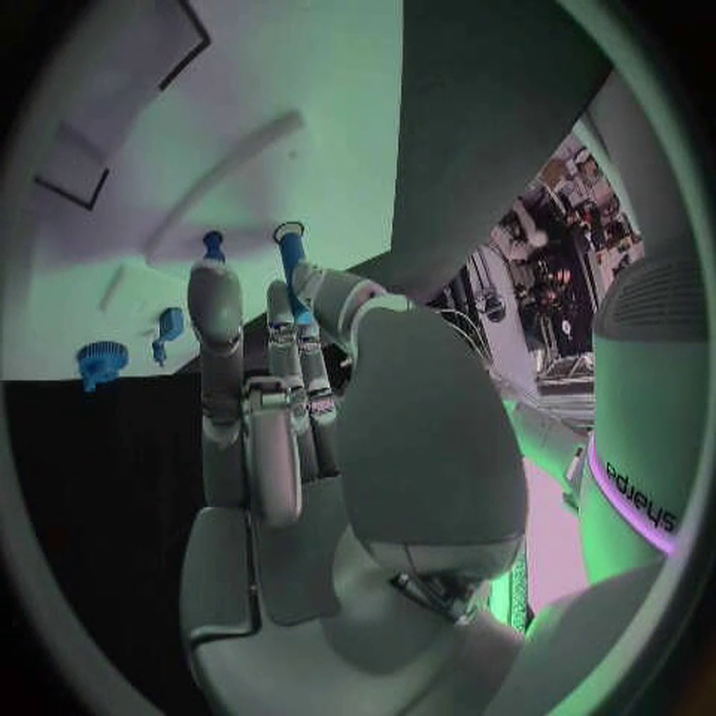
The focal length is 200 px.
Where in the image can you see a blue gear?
[100, 363]

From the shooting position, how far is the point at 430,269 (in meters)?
0.346

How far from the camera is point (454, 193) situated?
0.159 m

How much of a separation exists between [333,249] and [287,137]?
11.0 cm

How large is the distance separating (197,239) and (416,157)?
149 millimetres

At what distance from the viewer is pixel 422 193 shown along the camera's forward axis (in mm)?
149

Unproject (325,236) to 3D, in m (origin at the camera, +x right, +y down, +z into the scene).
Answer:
(-0.023, -0.081, 0.158)

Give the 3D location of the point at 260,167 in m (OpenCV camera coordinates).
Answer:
(-0.047, -0.076, 0.078)

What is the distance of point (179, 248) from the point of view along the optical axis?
0.091 m

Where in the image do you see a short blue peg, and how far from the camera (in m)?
[290, 246], 0.120 m

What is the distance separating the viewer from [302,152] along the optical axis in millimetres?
82

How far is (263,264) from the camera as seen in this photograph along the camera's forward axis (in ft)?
0.502

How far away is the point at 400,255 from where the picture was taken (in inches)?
10.13

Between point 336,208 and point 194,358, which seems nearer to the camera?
point 336,208

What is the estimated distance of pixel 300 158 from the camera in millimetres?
85

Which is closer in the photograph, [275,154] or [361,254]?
[275,154]

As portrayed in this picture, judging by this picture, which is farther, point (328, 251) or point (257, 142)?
point (328, 251)

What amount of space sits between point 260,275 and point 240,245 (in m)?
0.046

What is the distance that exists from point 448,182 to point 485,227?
15.7 centimetres
